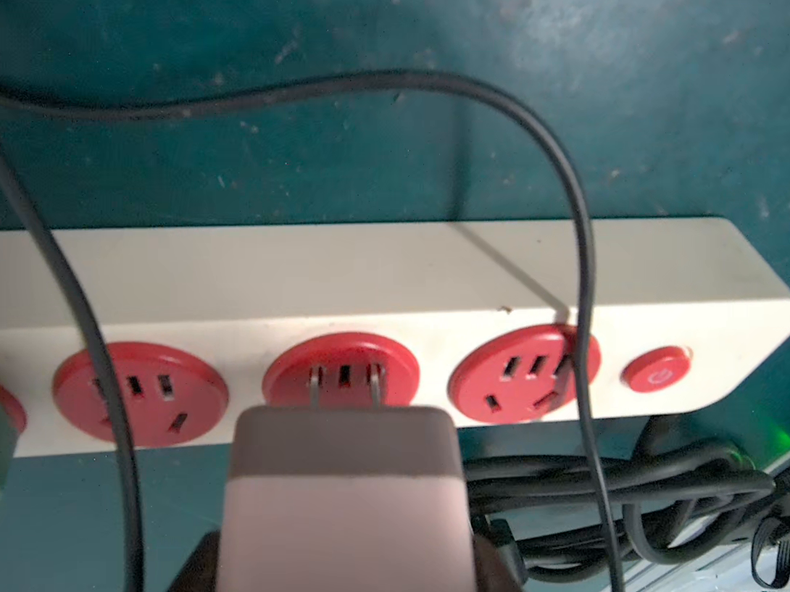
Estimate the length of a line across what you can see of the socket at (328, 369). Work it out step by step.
Physical size ≈ 3.3 cm
Edges: (267, 369), (419, 369)
Size in the image = 419 - 267 = 152 px
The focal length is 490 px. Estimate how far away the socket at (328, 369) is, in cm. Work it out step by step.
Distance from the camera = focal length × physical size / size in the image = 490 × 3.3 / 152 = 10.6 cm
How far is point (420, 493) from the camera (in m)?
0.081
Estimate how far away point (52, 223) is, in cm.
10.5
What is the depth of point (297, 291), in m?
0.100
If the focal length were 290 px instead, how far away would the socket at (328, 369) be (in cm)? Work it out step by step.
Distance from the camera = focal length × physical size / size in the image = 290 × 3.3 / 152 = 6.3 cm
